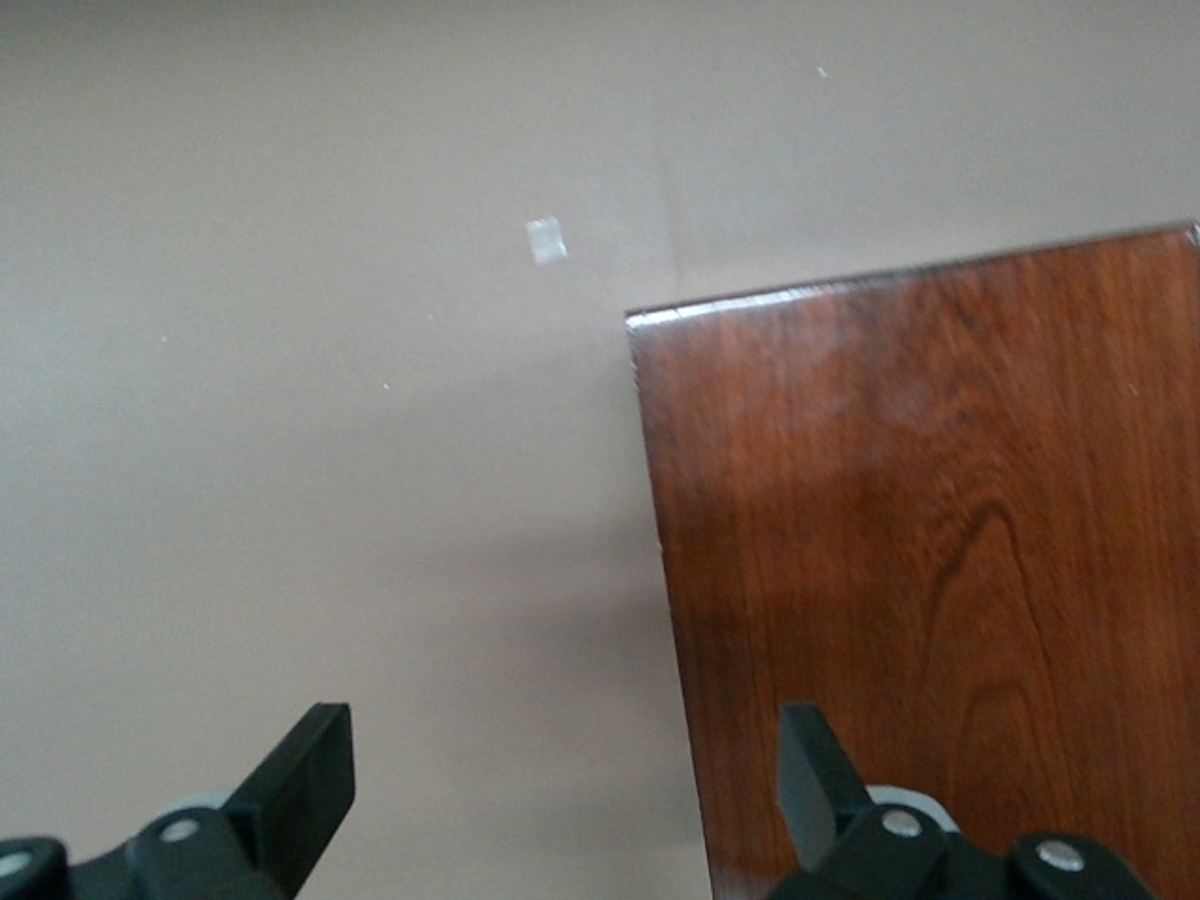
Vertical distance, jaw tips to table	191 millimetres
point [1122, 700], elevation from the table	0 millimetres
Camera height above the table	345 millimetres
